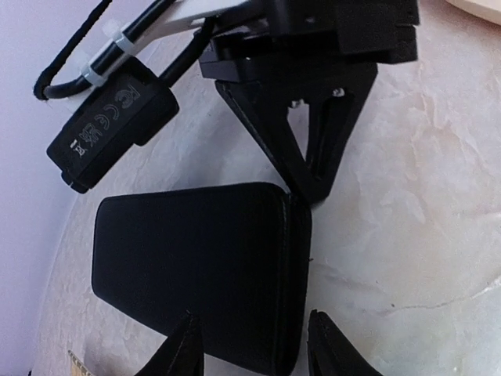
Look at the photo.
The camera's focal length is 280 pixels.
Operator: is the black case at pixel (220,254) left of the jaws
Robot: Yes.
Operator: Along the gripper's forward direction, how far do the fingertips have left to the black case? Roughly is fine. Reply in plain English.
Robot: The remaining forward travel before the fingers are even with the black case is 0.06 metres.
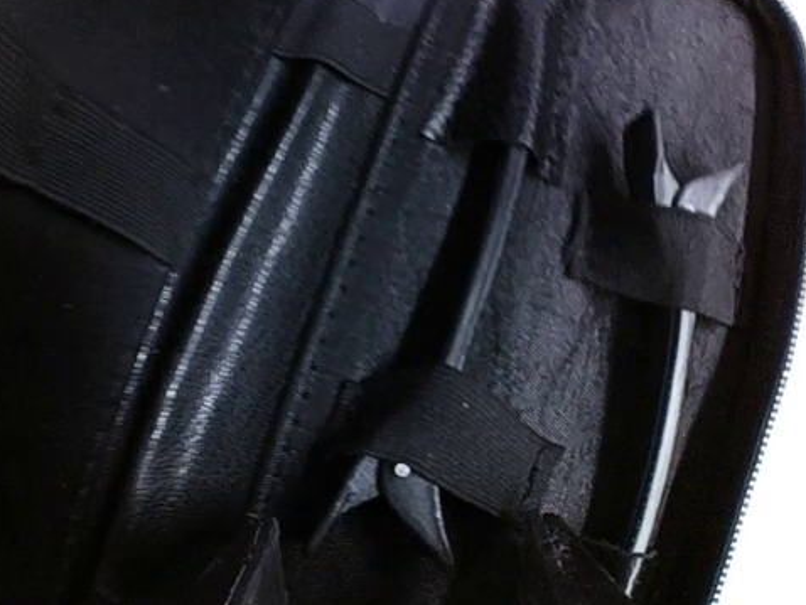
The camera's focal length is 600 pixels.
Operator: is the black elastic strap at pixel (334,32) left of the jaws
Robot: Yes.
Operator: Along the gripper's forward direction, how far do the fingertips have left to the black elastic strap at pixel (334,32)? Roughly is fine. Reply in plain English.
Robot: The remaining forward travel before the fingers are even with the black elastic strap at pixel (334,32) is 0.07 metres.
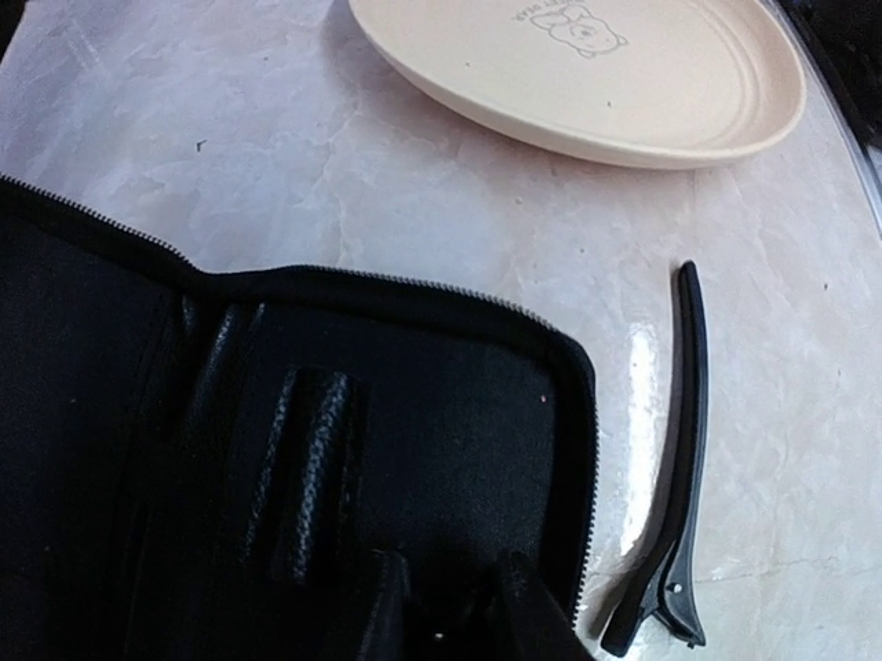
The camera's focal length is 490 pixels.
Operator: is the cream plate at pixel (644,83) left of the jaws
Robot: No.
Operator: Along the gripper's forward direction, how far do the fingertips have left to the cream plate? Roughly is fine. Reply in plain English.
Robot: The remaining forward travel before the fingers are even with the cream plate is 0.13 metres.
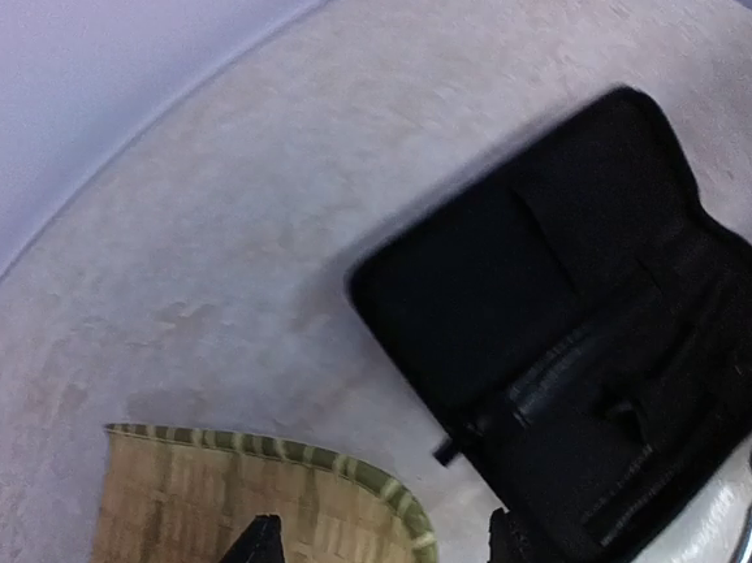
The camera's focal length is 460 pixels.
Operator: is the case at pixel (595,340) left of the jaws
Robot: No.
Operator: Along the gripper's forward direction, how far do the fingertips have left to the case at pixel (595,340)? Roughly is fine. Reply in plain English.
Robot: The remaining forward travel before the fingers are even with the case at pixel (595,340) is 0.14 metres.
